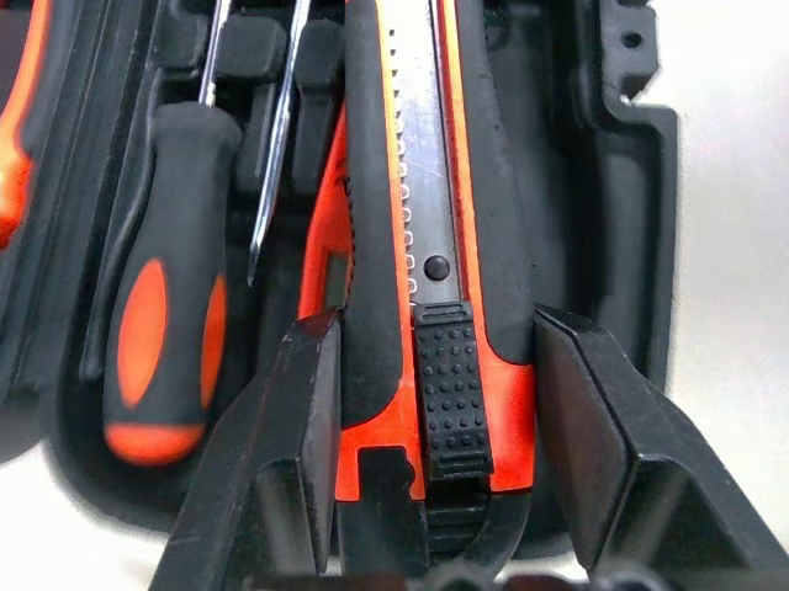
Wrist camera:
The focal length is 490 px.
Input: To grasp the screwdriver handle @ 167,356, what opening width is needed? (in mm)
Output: Around 23 mm.
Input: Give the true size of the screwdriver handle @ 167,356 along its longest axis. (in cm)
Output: Around 8.6 cm.
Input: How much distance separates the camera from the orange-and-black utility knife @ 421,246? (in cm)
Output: Around 10.0 cm.
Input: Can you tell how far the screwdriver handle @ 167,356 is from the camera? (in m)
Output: Around 0.106 m.
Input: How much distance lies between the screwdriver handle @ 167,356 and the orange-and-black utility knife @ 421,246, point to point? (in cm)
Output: Around 6.0 cm.
